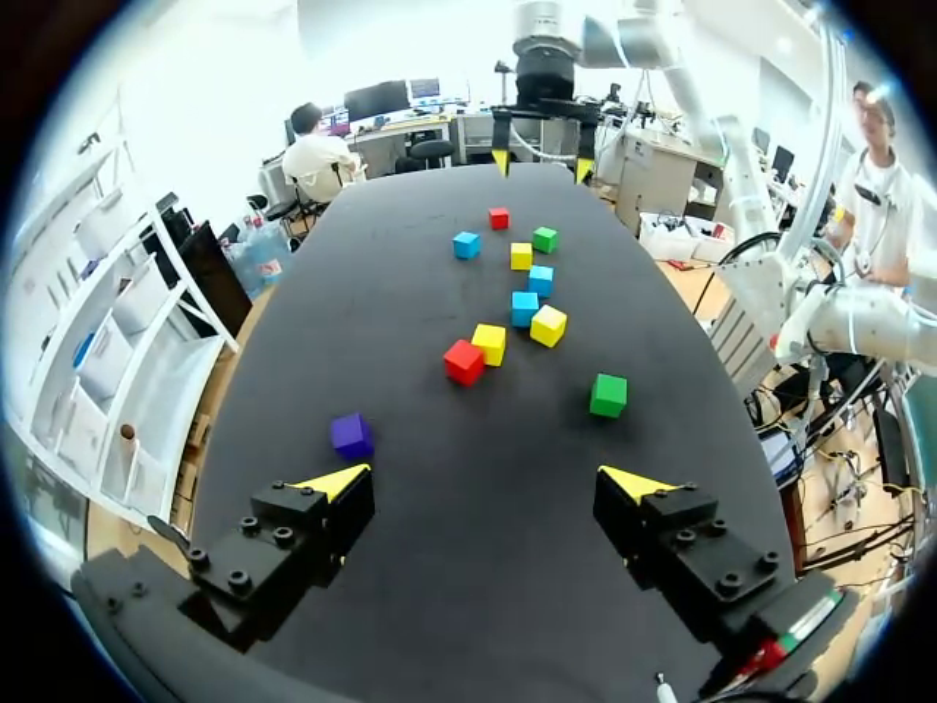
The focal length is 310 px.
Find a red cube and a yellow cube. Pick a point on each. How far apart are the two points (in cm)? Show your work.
Red cube: at (463, 359), depth ≈ 30.5 cm
Yellow cube: at (489, 337), depth ≈ 32.2 cm
Difference across the image ≈ 3.5 cm
Depth difference = 32.2 - 30.5 = 1.7 cm
Straight-line distance = √(difference across the image² + depth difference²) = √(3.5² + 1.7²) = 3.9 cm
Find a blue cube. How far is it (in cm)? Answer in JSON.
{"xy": [524, 303], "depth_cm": 35.3}
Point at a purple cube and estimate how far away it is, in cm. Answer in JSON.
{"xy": [353, 443], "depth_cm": 25.1}
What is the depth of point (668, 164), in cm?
147.1
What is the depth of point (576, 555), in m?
0.208
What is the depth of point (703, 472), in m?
0.239
